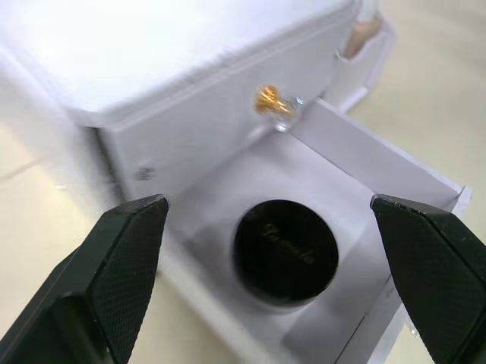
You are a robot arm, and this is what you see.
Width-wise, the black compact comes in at 2.0 inches.
